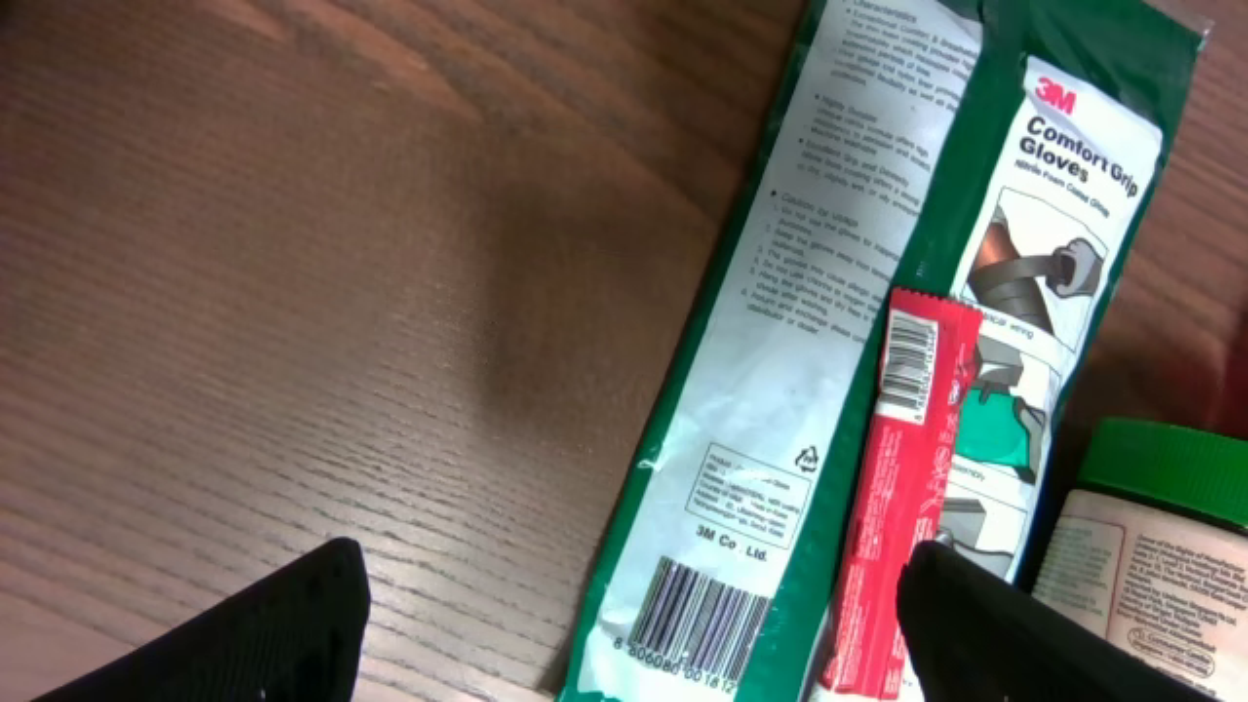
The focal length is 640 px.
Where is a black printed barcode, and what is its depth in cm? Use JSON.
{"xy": [699, 621], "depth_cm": 19.1}
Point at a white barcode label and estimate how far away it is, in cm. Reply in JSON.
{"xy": [911, 330], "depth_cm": 19.5}
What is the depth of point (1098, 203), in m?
0.21
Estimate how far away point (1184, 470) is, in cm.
17.3
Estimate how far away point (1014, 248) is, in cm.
20.2
